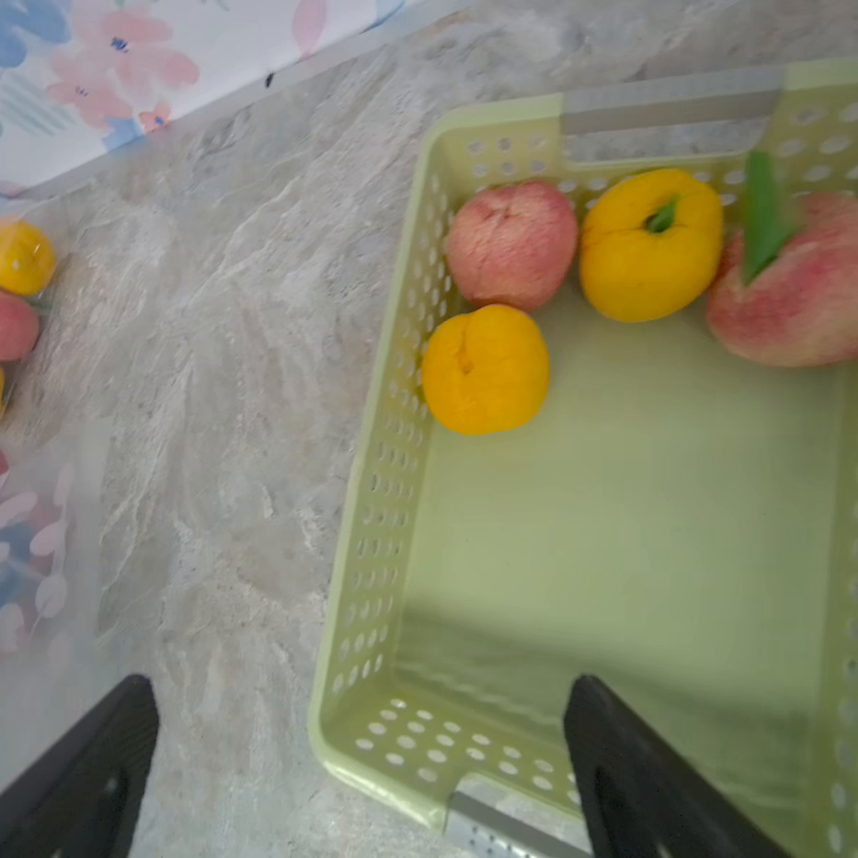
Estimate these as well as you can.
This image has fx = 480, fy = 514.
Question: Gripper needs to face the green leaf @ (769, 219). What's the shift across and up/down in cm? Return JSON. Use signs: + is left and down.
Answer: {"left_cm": -17.2, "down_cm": -7.1}

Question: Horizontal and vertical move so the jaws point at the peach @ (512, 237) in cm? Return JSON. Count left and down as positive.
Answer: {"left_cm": -7.5, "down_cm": -5.9}

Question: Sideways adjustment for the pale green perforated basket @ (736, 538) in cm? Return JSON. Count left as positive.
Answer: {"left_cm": -18.3}

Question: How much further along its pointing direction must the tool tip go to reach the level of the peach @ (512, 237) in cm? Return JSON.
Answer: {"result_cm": 20.5}

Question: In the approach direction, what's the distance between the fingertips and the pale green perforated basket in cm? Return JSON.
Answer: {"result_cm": 13.0}

